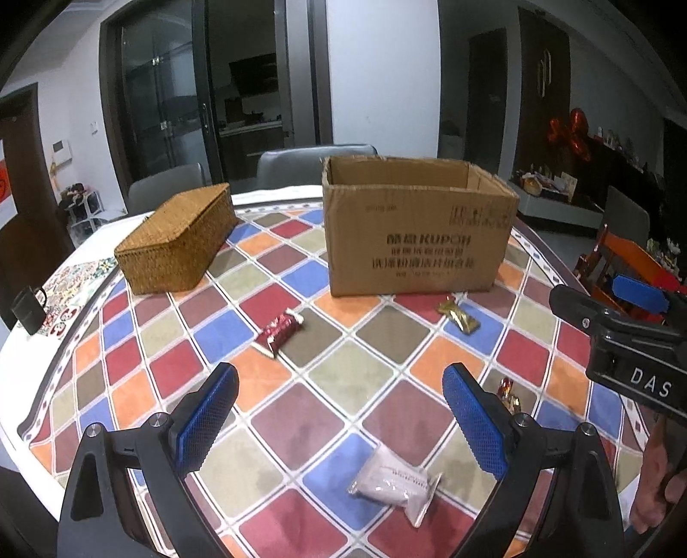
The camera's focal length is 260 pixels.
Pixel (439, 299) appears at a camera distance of 13.4 inches.
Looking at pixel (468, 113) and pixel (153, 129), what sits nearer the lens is pixel (153, 129).
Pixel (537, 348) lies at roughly 10.3 inches from the camera.
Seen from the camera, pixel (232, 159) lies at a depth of 118.9 inches.
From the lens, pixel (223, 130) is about 113.9 inches away.
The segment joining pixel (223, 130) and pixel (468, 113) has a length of 131.0 inches.
